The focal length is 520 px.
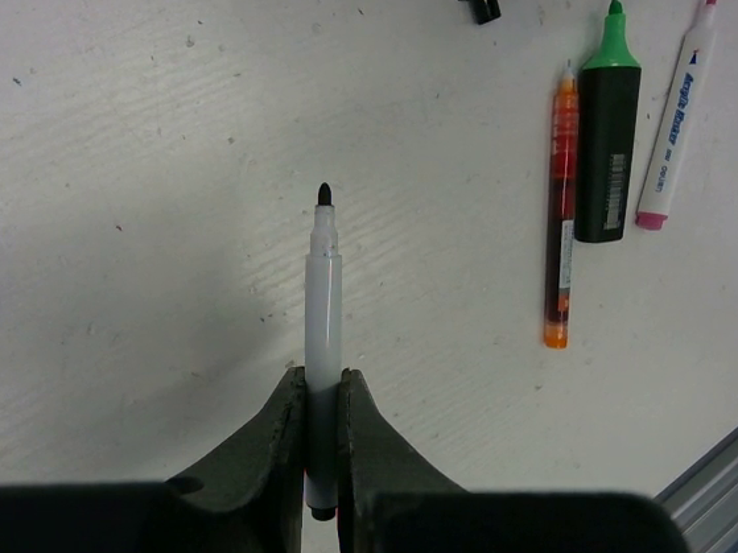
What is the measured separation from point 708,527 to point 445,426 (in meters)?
0.227

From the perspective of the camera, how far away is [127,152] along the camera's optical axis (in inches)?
6.13

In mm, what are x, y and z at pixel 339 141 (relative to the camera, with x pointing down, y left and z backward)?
(-48, 10, -183)

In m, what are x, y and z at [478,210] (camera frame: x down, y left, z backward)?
(-0.027, -0.045, -0.213)

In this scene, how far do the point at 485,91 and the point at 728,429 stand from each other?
27.0 centimetres

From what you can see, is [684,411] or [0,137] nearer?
[0,137]

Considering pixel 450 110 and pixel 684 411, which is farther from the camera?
pixel 684 411

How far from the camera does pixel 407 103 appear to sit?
0.192m

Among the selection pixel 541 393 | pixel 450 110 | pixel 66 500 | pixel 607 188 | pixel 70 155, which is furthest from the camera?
pixel 541 393

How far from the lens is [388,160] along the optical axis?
19.3 cm

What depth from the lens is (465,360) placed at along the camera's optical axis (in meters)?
0.222

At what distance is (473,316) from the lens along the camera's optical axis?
0.220 metres

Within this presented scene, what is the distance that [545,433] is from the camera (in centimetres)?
25.0

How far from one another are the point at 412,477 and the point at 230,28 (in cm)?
14.7

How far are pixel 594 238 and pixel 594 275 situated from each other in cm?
2.6

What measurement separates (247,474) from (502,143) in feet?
0.577

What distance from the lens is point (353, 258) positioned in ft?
0.632

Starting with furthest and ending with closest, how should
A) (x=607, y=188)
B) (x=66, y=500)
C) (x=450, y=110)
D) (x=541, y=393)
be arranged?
(x=541, y=393), (x=607, y=188), (x=450, y=110), (x=66, y=500)

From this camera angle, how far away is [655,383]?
11.02 inches

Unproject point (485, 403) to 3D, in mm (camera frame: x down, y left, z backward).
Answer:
(57, -52, -231)

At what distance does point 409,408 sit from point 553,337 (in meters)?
0.075

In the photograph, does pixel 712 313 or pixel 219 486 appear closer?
pixel 219 486

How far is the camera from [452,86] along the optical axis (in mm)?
199
